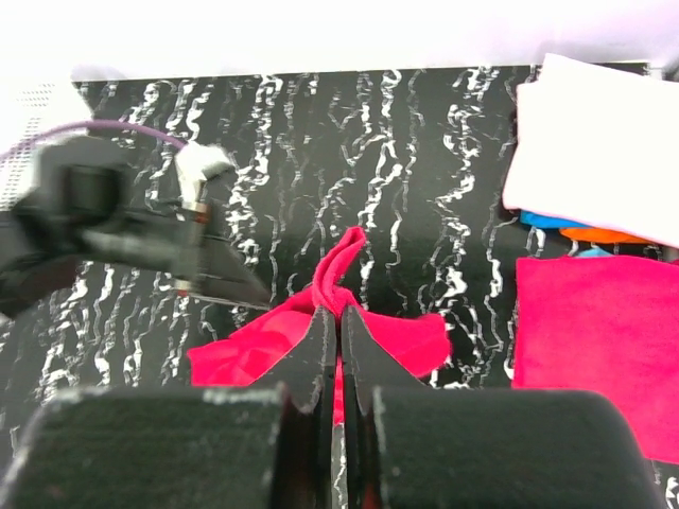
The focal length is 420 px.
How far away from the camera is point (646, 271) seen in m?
0.467

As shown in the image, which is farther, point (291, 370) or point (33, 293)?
point (33, 293)

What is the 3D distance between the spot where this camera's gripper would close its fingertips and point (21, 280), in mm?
318

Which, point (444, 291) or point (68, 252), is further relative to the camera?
point (444, 291)

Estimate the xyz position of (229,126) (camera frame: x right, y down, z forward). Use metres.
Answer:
(-0.198, -0.230, 0.720)

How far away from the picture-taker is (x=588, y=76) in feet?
1.750

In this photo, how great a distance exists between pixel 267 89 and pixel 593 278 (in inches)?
23.04

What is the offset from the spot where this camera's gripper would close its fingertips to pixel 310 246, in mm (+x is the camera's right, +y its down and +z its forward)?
(-49, -38, 479)

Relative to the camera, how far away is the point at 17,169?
790mm

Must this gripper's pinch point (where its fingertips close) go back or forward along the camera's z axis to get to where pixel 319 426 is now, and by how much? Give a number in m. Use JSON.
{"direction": "back", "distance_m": 0.101}

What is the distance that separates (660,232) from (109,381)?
77.6 centimetres

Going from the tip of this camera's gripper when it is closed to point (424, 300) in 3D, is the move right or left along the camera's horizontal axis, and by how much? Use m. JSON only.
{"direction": "right", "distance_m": 0.113}

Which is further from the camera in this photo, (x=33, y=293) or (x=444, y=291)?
(x=444, y=291)

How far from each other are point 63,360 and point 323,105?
59.0 centimetres

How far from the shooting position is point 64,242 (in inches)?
14.43

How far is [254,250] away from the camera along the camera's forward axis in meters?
0.644

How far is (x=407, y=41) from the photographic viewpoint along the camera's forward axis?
2.058 ft

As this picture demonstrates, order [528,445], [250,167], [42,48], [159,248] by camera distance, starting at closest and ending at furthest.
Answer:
[528,445] < [159,248] < [250,167] < [42,48]

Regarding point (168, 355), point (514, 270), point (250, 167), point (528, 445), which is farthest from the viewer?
point (250, 167)

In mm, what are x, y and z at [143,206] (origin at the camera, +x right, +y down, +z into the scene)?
(-342, -90, 706)

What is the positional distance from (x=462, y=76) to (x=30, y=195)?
59.8cm

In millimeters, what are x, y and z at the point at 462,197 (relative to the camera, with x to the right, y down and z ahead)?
(172, -89, 603)

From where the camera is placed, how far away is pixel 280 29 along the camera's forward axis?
634mm

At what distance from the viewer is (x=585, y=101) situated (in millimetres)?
531

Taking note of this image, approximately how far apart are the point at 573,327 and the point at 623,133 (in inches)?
9.94

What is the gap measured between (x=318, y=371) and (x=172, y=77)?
0.843 meters

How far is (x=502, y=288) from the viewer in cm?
55.6
